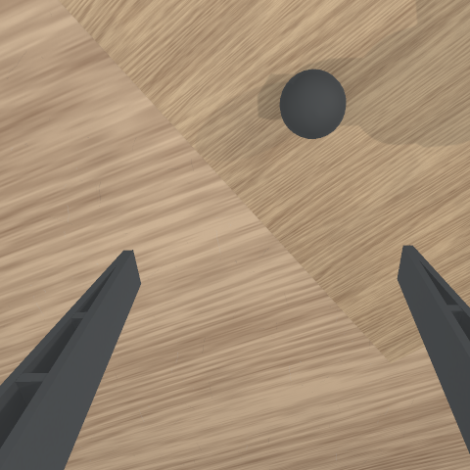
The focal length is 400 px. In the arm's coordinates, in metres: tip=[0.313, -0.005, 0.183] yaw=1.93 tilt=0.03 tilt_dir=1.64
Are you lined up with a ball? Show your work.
Ball: at (312, 104)
Going straight down, the gripper lands at: (261, 114)
Error right in the picture ≈ 0.029 m
Error up in the picture ≈ 0.015 m
Picture right, in the arm's axes = (cos(yaw), sin(yaw)) = (cos(1.93), sin(1.93)) = (-0.352, 0.936)
Picture up, in the arm's axes = (-sin(yaw), cos(yaw)) = (-0.936, -0.352)
Move = error right · picture right + error up · picture up = 0.029 · (-0.352, 0.936) + 0.015 · (-0.936, -0.352) = (-0.024, 0.022) m
Goal = tip + move = (0.313, -0.005) + (-0.024, 0.022) = (0.289, 0.017) m
Length of the move = √((-0.024)² + 0.022²) = 0.033 m
Lined up (within 0.02 m)? 0.033 ≥ 0.02, so no
